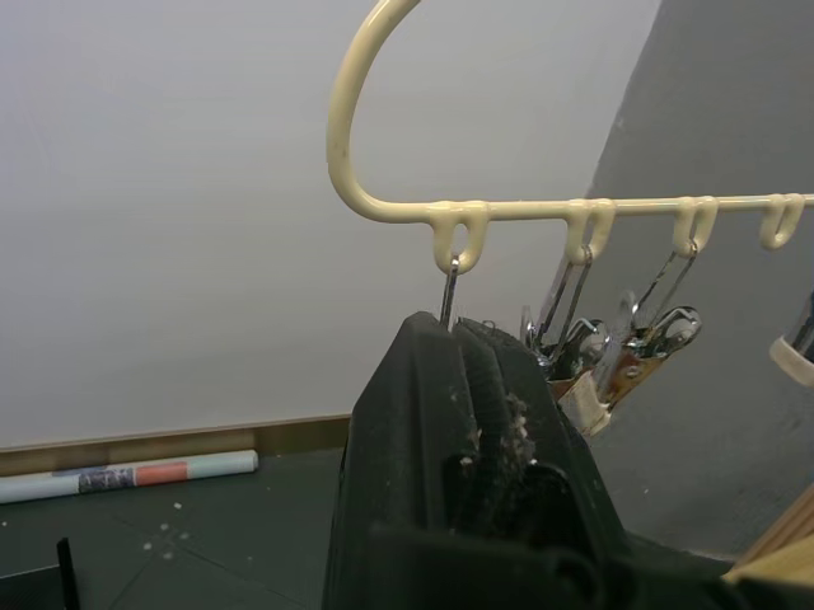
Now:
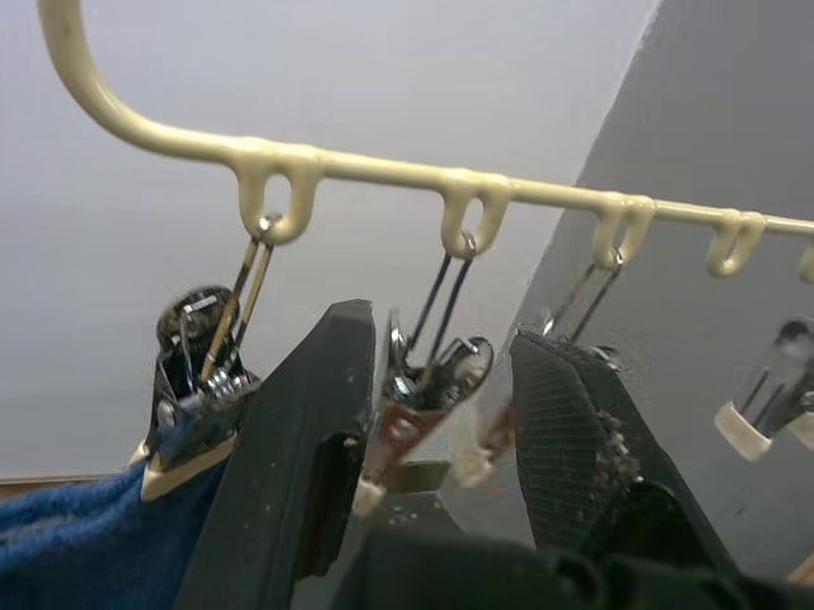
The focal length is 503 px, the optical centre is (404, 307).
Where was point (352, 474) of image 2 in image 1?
on the gripper
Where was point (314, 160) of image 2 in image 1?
moved
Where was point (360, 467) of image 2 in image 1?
on the gripper
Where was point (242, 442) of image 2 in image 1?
on the gripper
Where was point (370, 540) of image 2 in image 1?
on the gripper
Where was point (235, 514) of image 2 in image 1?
on the gripper
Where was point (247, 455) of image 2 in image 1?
on the gripper
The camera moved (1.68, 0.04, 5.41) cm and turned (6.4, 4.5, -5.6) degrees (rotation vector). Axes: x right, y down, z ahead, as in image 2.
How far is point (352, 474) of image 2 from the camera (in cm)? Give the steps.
In image 1: it moves with the camera, so can't triangulate
Depth ~ 6.7 cm
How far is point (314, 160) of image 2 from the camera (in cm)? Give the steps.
In image 1: it moved, so can't triangulate
Depth ~ 11.7 cm
